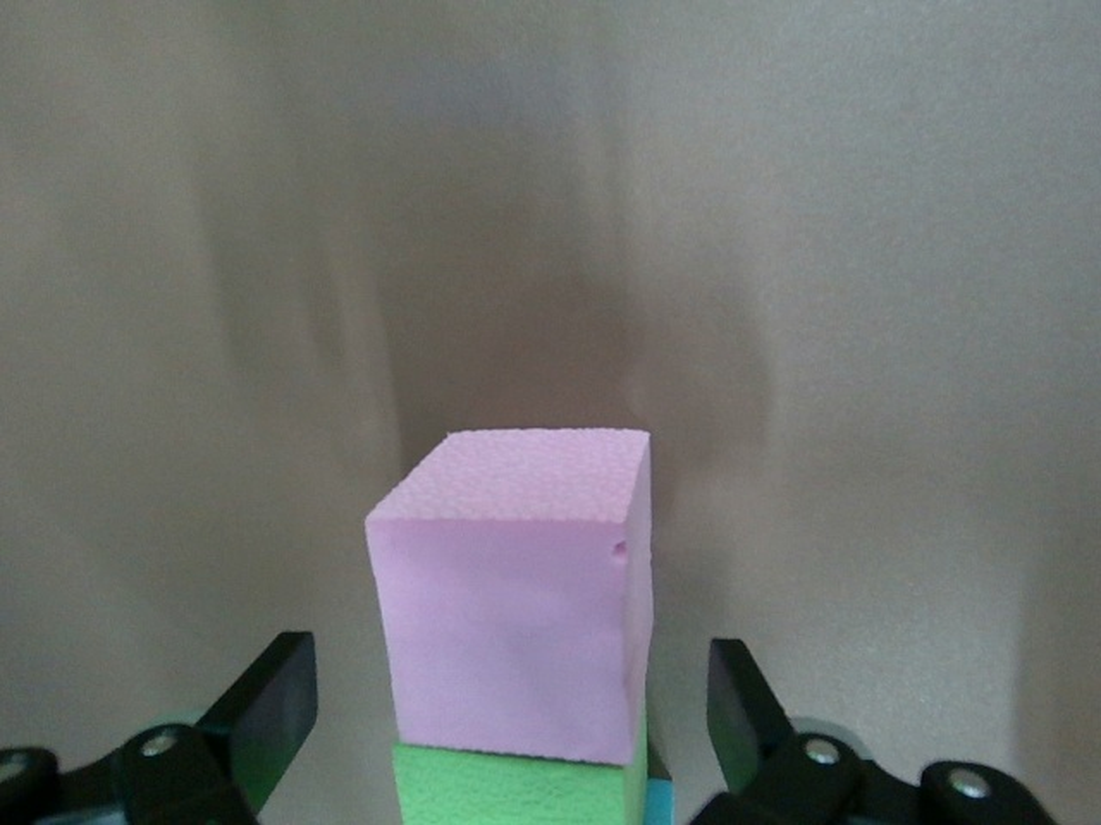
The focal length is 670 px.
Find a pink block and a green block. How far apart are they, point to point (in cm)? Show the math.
Pink block: at (510, 545), depth ≈ 14.3 cm
Green block: at (444, 786), depth ≈ 16.7 cm
Gap in the image plane ≈ 6.8 cm
Depth gap = 16.7 − 14.3 = 2.4 cm
Straight-line distance = √(gap in the image plane² + depth gap²) = √(6.8² + 2.4²) = 7.2 cm
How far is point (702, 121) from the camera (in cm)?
16.3
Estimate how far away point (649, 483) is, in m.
0.188
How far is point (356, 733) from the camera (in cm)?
24.7
